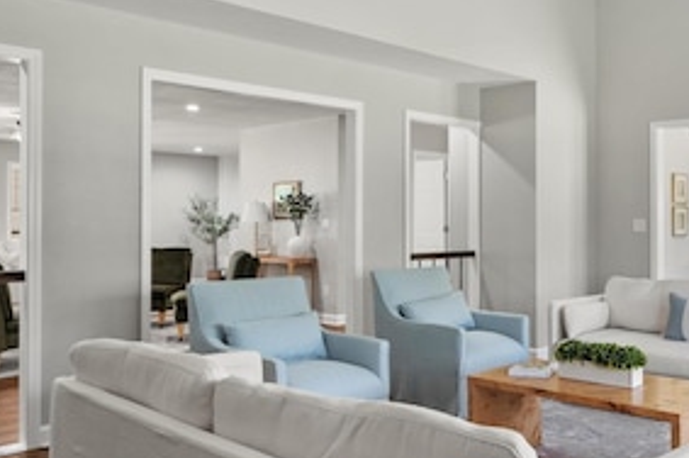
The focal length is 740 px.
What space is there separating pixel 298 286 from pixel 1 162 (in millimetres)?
9779

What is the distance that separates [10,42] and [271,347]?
2096mm

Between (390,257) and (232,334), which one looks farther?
(390,257)

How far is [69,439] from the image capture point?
2.58 m

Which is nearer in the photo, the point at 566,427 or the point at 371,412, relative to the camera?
the point at 371,412

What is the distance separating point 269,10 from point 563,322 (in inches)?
106

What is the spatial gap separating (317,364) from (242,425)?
2068 mm

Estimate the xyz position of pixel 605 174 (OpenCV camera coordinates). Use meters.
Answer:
(2.45, -0.52, 6.59)

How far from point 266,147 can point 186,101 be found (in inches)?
89.4

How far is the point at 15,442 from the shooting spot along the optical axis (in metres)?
4.49

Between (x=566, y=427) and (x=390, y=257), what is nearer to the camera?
(x=566, y=427)

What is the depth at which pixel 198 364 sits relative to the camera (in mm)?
2243

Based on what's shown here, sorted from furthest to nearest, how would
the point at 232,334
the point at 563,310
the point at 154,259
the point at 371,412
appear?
the point at 154,259 → the point at 563,310 → the point at 232,334 → the point at 371,412

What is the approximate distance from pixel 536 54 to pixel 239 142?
569 cm

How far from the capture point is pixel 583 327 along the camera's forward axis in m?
4.80

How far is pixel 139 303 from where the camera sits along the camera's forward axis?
4773 millimetres

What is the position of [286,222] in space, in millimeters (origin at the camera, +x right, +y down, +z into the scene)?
(-678, -74, 9850)

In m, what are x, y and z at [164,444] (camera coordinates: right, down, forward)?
(-0.45, 0.56, 2.04)

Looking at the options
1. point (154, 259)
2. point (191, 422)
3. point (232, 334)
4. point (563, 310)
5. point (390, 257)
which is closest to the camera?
point (191, 422)

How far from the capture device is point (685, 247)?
22.6 ft

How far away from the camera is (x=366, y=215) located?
5.89 metres

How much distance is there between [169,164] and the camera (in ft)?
44.1

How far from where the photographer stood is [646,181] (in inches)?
246
